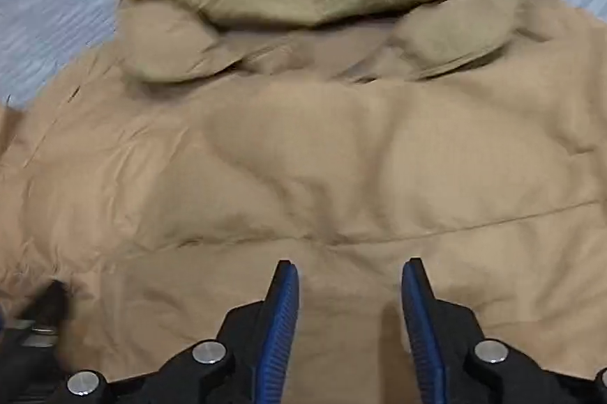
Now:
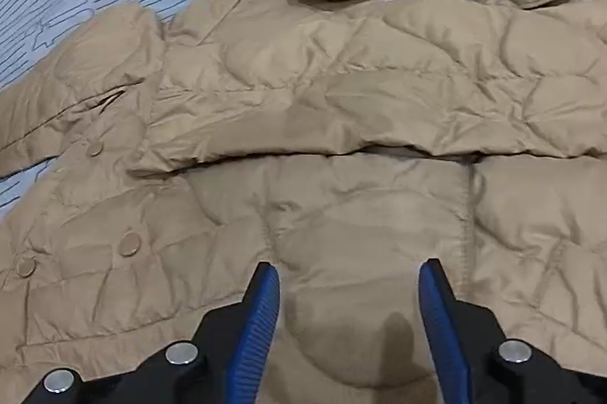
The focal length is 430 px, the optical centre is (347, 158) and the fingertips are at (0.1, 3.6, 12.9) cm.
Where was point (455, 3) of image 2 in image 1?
[308, 94]
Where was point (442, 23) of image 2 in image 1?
[276, 144]
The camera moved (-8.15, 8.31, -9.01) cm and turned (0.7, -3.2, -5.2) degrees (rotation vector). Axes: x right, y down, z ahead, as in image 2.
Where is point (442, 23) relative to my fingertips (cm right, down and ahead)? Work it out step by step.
In image 1: (276, 144)
Lens distortion: small
Corrected for the turn = (276, 144) rotated by (-0.7, 3.2, 5.2) degrees = (302, 144)
Parallax in x = 302 − 442 = -140 px
Pixels from centre = 302 − 347 = -45 px
Depth = (focal length × move right − pixels from centre × move ahead) ÷ parallax = (430 × (-8.15) − (-45) × (-9.01)) ÷ (-140) = (-3504.5 − 405.45) ÷ (-140) = -3909.95 ÷ (-140) = 27.9 cm
Right of the camera ≈ 6.5 cm
Down from the camera ≈ -9.3 cm
From the fingertips = (right, down, depth) − fingertips = (6.5, -9.3, 27.9) − (0.1, 3.6, 12.9) = (6.4, -12.9, 15.0) cm
Between the fingers? no
